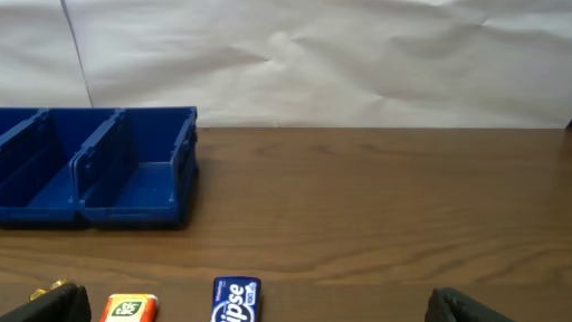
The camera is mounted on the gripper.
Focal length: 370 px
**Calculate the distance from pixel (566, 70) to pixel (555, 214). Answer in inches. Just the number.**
12

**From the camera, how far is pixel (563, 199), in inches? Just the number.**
18

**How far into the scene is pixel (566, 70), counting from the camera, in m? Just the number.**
0.60

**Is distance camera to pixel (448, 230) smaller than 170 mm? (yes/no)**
No

